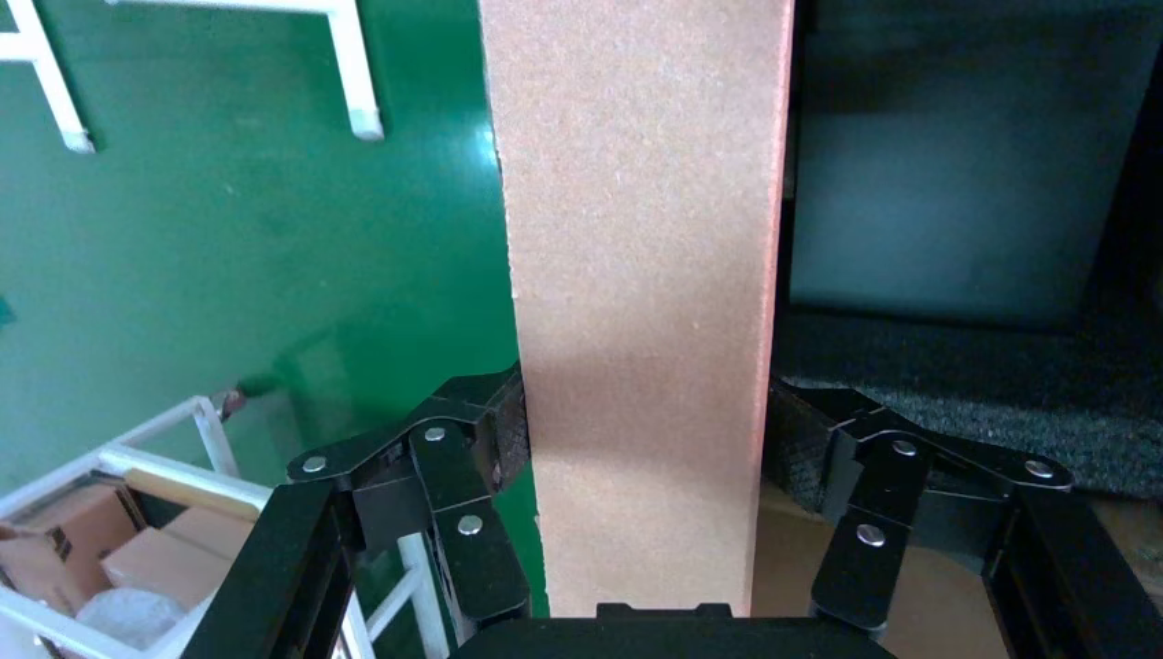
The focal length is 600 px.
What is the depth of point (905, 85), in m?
0.343
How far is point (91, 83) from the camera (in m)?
1.502
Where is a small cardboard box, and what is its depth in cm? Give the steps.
Location: (163, 566)
Endpoints: (154, 591), (176, 538)
Span in pixels = √((176 − 154)² + (591 − 538)²) = 57 px
Physical span ≈ 11.4 cm
Depth = focal length × physical span ÷ span in pixels = 600 × 11.4 ÷ 57 = 120.0 cm
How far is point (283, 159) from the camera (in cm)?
137.6
